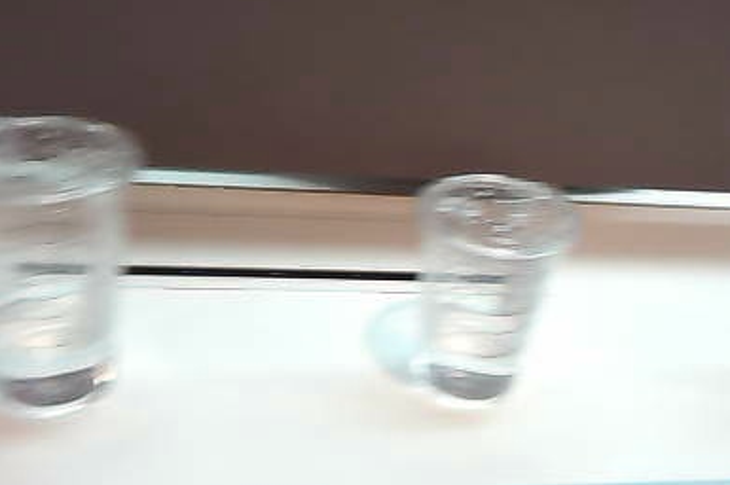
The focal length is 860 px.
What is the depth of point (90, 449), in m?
0.47
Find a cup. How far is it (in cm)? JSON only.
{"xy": [35, 184], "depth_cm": 42.0}
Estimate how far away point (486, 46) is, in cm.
69.1
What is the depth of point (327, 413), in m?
0.51
